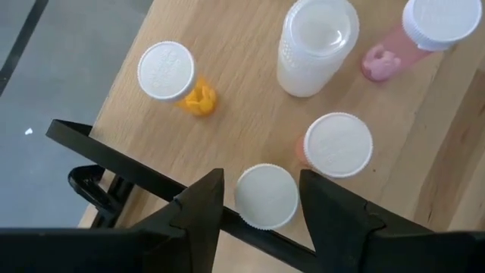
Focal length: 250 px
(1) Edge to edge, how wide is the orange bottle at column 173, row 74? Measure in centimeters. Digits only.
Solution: 2.3
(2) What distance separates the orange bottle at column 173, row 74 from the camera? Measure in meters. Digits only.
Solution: 0.110
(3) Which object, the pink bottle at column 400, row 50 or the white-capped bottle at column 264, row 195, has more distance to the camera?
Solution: pink bottle
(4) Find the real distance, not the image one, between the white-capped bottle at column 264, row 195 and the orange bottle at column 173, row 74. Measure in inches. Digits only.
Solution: 2.6
